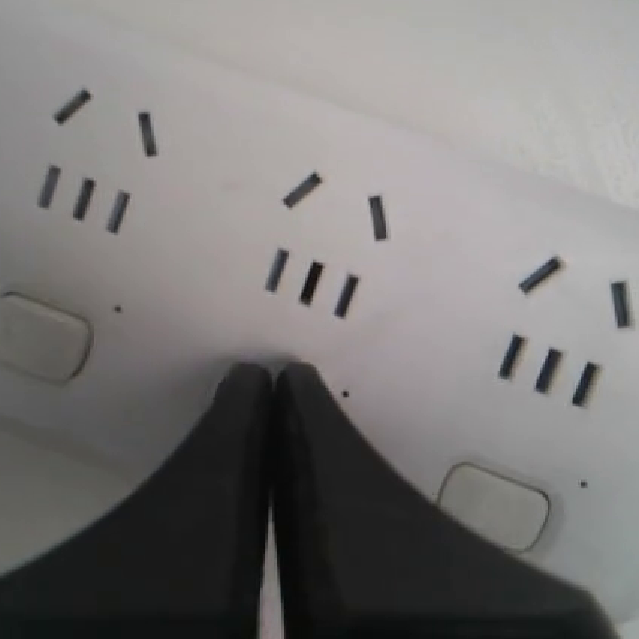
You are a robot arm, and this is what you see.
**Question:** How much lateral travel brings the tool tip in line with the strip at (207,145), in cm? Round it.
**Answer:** 1 centimeter to the left

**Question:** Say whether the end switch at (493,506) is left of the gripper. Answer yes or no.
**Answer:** no

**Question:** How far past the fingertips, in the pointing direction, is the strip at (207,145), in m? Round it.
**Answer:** ~0.03 meters

